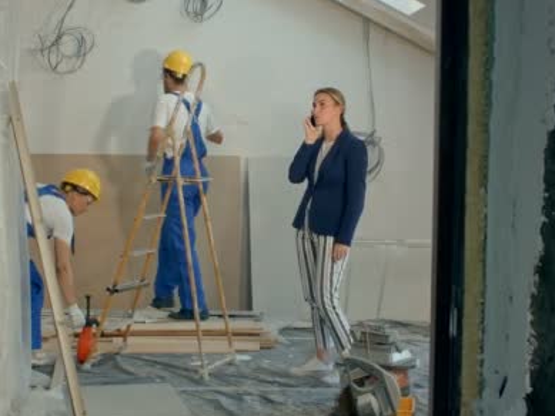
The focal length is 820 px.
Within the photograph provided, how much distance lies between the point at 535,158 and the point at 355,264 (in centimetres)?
472

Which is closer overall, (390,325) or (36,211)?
(36,211)

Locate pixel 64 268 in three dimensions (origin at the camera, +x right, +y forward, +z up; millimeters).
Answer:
(-1129, 4319, -322)

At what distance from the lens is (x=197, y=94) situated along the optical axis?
163 inches

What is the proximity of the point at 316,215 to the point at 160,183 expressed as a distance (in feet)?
7.08

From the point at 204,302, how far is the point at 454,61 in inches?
169

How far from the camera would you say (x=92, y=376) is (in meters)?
4.05

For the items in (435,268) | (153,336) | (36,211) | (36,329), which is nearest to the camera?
(435,268)

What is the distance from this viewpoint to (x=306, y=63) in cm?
634

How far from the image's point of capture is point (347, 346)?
399 cm

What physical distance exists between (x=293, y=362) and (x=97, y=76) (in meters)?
2.84

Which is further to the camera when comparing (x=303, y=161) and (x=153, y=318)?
(x=153, y=318)

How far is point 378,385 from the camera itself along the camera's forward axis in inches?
124

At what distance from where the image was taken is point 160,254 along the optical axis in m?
5.67

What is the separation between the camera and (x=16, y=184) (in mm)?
3155

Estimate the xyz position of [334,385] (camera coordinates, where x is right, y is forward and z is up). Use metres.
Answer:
(0.28, 4.02, -0.86)

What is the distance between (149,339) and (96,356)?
0.48 metres

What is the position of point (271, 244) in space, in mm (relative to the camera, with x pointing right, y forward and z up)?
(-44, 6142, -271)

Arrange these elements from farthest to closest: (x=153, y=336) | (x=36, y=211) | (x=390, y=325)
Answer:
1. (x=390, y=325)
2. (x=153, y=336)
3. (x=36, y=211)

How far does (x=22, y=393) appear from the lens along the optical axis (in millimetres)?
3213

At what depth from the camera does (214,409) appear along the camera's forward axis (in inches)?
139

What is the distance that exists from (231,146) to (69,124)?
124 centimetres

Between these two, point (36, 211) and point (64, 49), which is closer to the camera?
point (36, 211)
